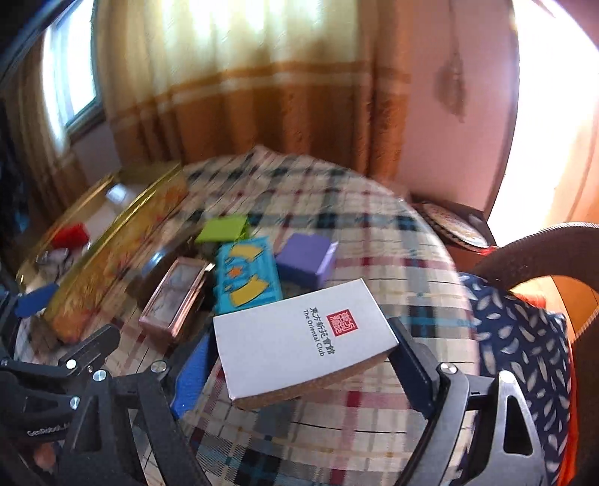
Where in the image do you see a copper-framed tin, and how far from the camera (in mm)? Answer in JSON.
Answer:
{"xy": [174, 298], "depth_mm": 155}

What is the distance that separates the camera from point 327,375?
0.273 feet

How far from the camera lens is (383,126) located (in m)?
0.462

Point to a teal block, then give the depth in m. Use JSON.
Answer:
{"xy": [245, 279], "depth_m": 0.146}

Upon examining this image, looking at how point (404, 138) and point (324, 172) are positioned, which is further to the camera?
point (404, 138)

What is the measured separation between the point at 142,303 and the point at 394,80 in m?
0.602

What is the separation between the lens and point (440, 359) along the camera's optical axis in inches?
4.48

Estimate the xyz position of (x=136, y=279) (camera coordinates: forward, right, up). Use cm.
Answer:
(16.3, -14.5, -1.9)

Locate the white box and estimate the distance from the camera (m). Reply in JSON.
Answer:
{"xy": [305, 338], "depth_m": 0.093}

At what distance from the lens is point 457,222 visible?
596 millimetres

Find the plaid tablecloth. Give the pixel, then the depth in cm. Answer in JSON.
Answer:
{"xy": [337, 429], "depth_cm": 9.6}

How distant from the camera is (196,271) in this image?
17.6 centimetres

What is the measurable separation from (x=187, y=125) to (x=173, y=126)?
0.200ft

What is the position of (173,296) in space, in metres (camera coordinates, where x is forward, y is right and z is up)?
(0.156, -0.099, -0.030)

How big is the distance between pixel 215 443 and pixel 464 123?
912 mm

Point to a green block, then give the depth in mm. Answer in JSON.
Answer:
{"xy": [222, 228], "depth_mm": 190}

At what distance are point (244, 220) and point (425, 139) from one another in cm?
70.4

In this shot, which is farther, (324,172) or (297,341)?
(324,172)

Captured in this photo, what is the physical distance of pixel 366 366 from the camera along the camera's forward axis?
9.3cm

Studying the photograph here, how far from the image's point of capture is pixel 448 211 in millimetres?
654

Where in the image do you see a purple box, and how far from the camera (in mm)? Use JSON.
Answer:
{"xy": [305, 260], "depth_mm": 171}

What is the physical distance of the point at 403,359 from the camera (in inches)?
3.31

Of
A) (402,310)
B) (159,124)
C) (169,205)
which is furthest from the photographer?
(159,124)
